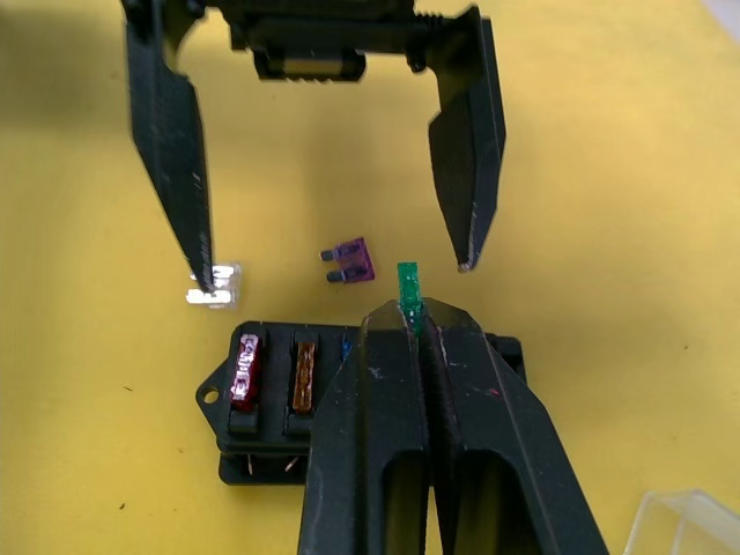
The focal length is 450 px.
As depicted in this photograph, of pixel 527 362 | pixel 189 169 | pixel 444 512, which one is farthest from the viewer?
pixel 527 362

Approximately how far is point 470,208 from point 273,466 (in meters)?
0.092

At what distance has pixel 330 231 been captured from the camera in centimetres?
18.8

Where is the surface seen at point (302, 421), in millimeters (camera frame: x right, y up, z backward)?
(-19, -41, -126)

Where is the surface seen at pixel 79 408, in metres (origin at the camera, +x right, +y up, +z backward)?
(-0.091, -0.042, -0.142)

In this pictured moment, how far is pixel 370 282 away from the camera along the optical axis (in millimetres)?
179

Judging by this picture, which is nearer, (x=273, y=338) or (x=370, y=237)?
(x=273, y=338)

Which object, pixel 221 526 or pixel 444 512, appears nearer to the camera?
pixel 444 512

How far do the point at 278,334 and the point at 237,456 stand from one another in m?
0.036

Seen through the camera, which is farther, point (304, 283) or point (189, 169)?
point (304, 283)

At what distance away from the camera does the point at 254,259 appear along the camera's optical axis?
0.580 ft

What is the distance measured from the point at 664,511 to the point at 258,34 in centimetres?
19.8

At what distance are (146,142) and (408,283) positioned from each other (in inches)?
2.75

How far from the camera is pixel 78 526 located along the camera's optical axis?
127 mm

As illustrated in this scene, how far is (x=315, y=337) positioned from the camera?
142 millimetres

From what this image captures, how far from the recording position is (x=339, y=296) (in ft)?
0.573

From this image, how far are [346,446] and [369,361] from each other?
0.045ft

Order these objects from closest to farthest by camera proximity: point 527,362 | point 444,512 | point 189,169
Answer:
point 444,512 < point 189,169 < point 527,362

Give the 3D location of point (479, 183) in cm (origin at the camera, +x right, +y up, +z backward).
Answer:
(3.0, 2.5, -12.8)

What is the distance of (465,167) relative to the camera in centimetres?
13.2

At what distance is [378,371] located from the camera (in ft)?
0.223

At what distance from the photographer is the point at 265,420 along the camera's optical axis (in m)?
0.128
